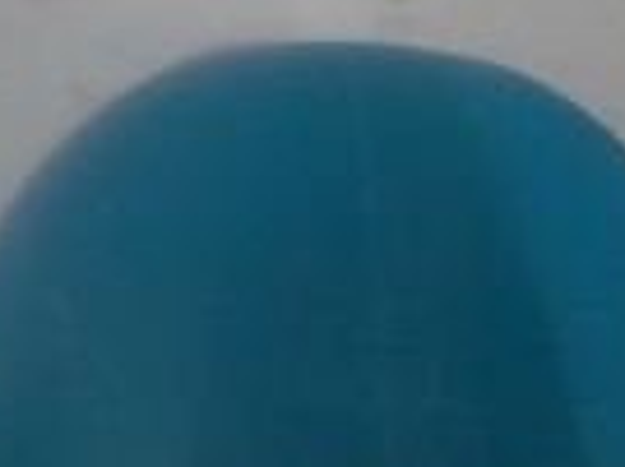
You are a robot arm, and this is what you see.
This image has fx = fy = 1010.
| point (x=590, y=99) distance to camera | 0.216 metres. |
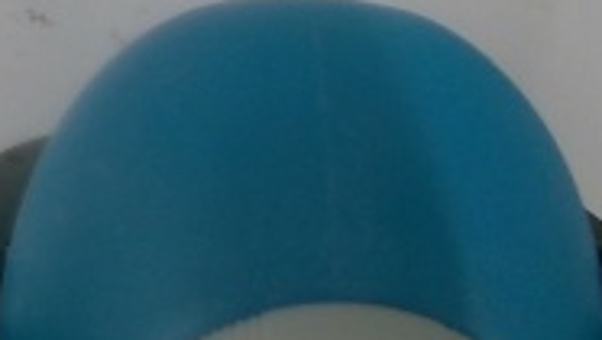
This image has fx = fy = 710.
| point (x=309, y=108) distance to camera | 0.078 metres. |
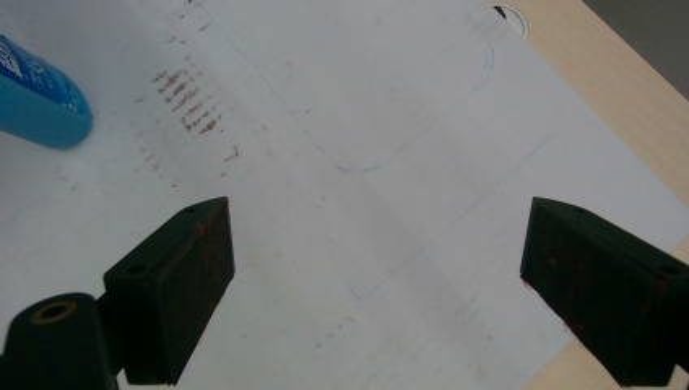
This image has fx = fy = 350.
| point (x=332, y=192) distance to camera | 0.315 metres. |
